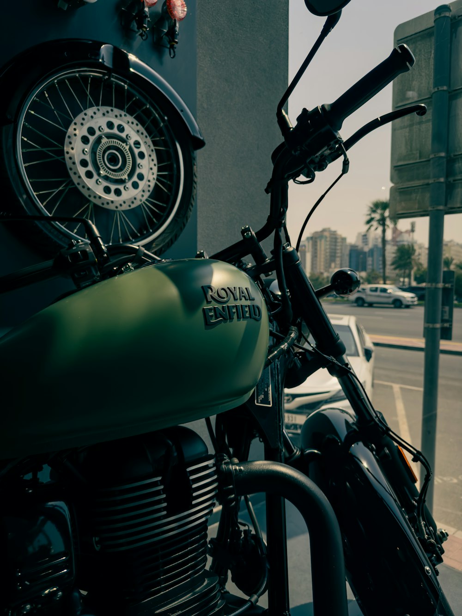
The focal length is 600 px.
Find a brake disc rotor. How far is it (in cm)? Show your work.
Pixel: (111, 158)
Edges: (85, 110), (136, 205)
Span in the image = sqrt((136 - 85)**2 + (205 - 110)**2) = 108 px
Physical span ~ 29.7 cm
Distance = focal length * physical span / span in the image = 600 * 29.7 / 108 = 165.0 cm
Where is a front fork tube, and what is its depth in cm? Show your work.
Pixel: (345, 379)
Edges: (282, 253), (414, 509)
Span in the image = sqrt((414 - 282)**2 + (509 - 253)**2) = 288 px
Physical span ~ 61.3 cm
Distance = focal length * physical span / span in the image = 600 * 61.3 / 288 = 127.7 cm
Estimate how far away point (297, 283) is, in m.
1.25
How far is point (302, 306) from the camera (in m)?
1.26
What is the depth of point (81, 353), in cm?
87.7
